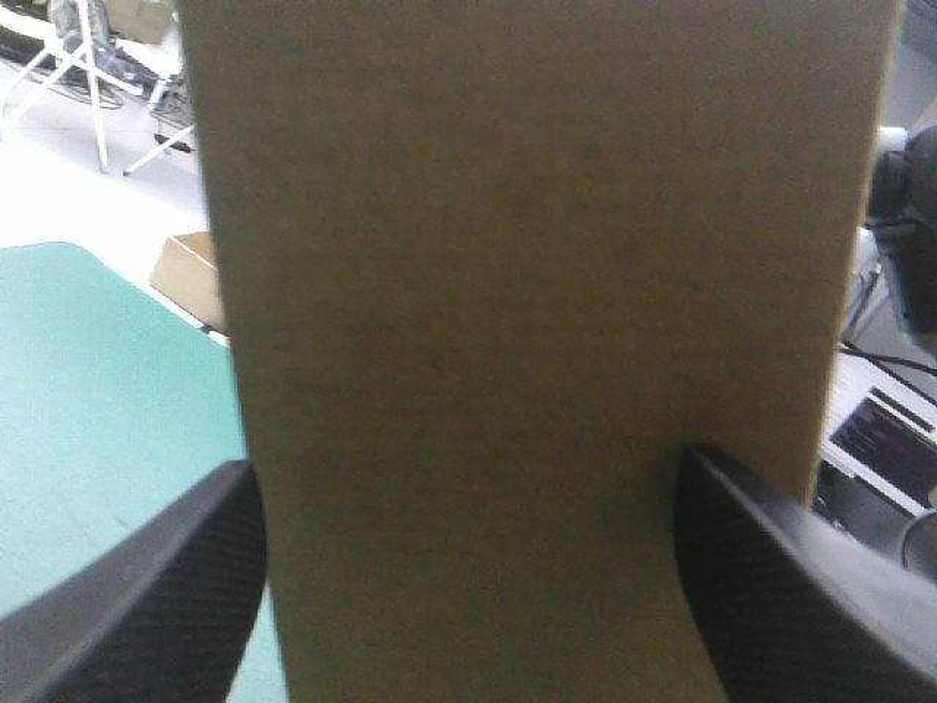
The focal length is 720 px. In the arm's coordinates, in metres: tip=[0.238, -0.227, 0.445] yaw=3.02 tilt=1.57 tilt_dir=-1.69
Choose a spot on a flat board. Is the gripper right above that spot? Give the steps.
Flat board: at (542, 322)
Going straight down, the gripper lands at: (472, 505)
Error right in the picture ≈ -0.007 m (measured parallel to the ground, though from here the point appears right of the landing spot)
Error up in the picture ≈ 0.003 m
Picture right, in the arm's axes = (cos(yaw), sin(yaw)) = (cos(3.02), sin(3.02)) = (-0.993, 0.121)
Picture up, in the arm's axes = (-sin(yaw), cos(yaw)) = (-0.121, -0.993)
Move = error right × picture right + error up × picture up = -0.007 × (-0.993, 0.121) + 0.003 × (-0.121, -0.993) = (0.007, -0.004) m
New position = tip + move = (0.238, -0.227) + (0.007, -0.004) = (0.245, -0.231) m
Distance to move = √(0.007² + (-0.004)²) = 0.008 m
Lined up (within 0.02 m)? 0.008 < 0.02, so yes
